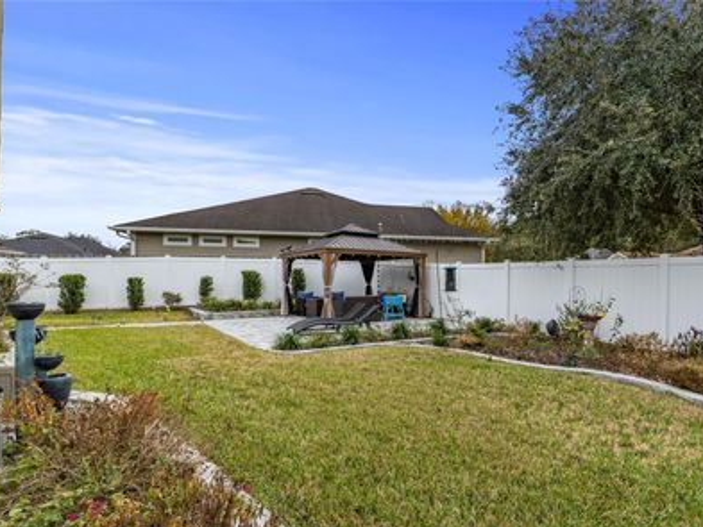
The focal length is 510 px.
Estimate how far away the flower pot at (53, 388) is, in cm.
460.2
